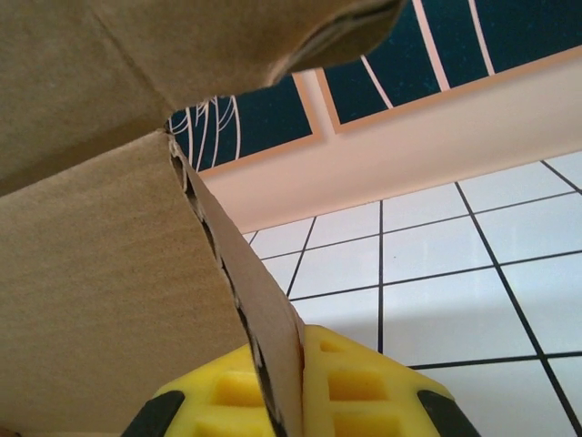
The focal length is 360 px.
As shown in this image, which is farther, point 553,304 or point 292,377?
point 553,304

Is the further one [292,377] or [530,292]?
[530,292]

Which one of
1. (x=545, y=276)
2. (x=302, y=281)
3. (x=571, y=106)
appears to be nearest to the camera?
(x=545, y=276)

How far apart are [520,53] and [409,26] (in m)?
0.14

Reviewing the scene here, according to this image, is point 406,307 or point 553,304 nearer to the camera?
point 553,304

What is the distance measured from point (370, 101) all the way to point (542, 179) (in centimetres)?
23.0

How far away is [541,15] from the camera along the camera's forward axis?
1.351 ft

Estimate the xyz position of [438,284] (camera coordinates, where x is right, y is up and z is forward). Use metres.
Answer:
(0.128, -0.054, 0.310)

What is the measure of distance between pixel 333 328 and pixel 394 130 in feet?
1.02

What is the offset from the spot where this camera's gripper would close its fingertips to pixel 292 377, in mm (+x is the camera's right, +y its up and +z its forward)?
(-2, 6, -27)

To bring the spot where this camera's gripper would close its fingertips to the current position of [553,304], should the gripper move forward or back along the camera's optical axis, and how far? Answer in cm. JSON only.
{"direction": "forward", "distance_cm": 15.5}

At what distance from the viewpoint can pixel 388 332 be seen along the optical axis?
0.28m

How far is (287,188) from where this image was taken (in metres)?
0.58

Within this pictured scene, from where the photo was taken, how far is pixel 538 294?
10.27 inches

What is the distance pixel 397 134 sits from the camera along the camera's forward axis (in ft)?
1.65

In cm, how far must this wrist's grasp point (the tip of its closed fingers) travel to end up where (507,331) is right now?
21.3

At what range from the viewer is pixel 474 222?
37.4 centimetres

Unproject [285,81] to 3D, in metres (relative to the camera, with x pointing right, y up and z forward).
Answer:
(-0.007, 0.199, 0.508)

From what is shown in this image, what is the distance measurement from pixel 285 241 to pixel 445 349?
0.29m

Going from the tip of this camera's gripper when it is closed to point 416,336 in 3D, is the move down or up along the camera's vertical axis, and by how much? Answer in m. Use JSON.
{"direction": "down", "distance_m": 0.051}

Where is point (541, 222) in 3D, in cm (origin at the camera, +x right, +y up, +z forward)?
(23.5, 0.0, 33.3)

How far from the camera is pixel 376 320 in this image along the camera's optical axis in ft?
0.98

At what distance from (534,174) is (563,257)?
17.1cm

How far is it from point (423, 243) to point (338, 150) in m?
0.21

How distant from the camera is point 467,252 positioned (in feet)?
1.09

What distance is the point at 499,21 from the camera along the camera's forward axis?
1.383 feet

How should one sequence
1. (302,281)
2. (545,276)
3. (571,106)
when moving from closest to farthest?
(545,276), (302,281), (571,106)
